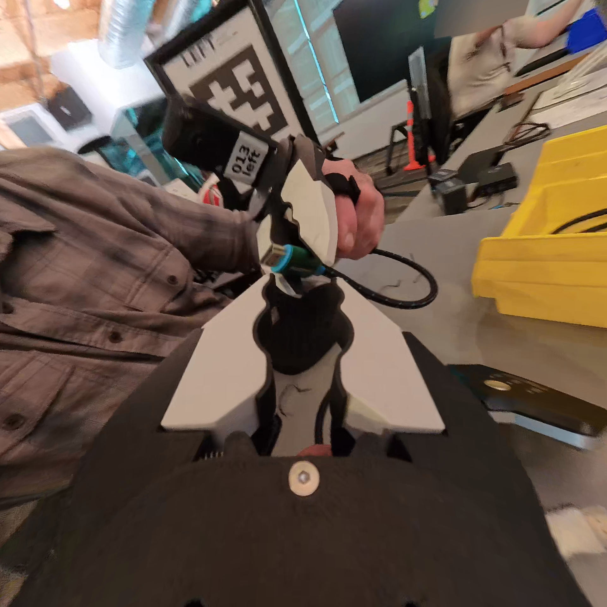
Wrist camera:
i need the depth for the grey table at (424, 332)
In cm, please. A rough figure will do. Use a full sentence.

The grey table at (424, 332) sits 30 cm from the camera.

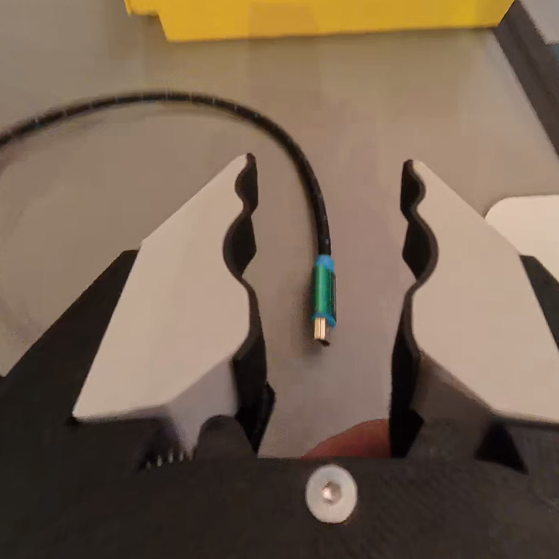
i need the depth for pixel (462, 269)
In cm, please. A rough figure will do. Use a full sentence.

Pixel (462, 269) sits 8 cm from the camera.

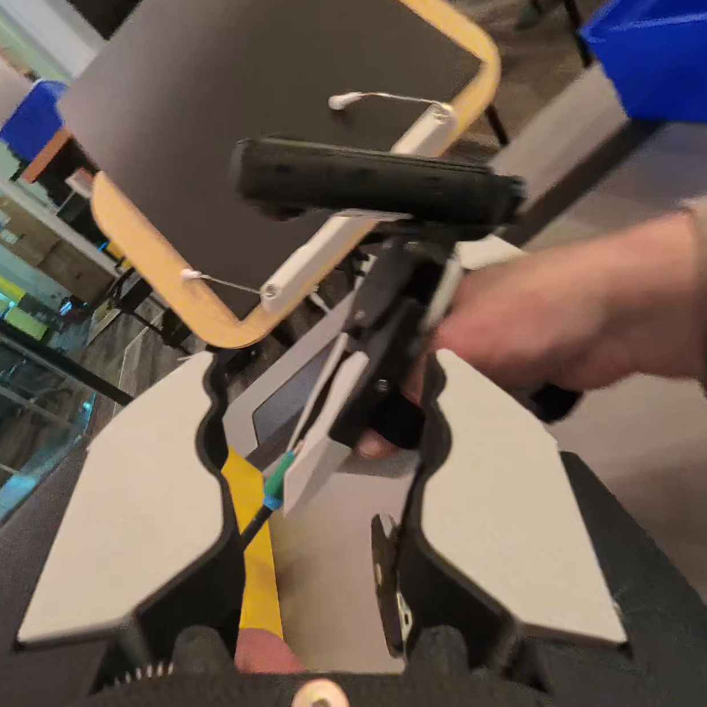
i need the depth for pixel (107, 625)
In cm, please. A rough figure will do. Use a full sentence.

Pixel (107, 625) sits 6 cm from the camera.

